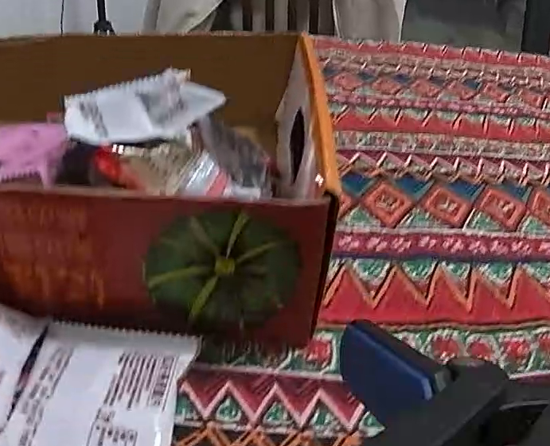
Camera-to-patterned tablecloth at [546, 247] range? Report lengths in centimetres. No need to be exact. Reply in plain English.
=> Close to 31 centimetres.
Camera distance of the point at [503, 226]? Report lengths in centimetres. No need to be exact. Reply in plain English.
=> Maybe 32 centimetres.
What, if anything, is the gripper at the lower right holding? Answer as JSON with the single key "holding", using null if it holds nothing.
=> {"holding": null}
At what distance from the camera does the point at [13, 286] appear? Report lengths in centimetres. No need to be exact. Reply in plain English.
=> Around 22 centimetres.
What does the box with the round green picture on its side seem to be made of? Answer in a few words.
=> Printed cardboard
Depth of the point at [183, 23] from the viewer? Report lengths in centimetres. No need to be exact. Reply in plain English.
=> Depth: 120 centimetres.
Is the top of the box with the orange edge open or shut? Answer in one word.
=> Open
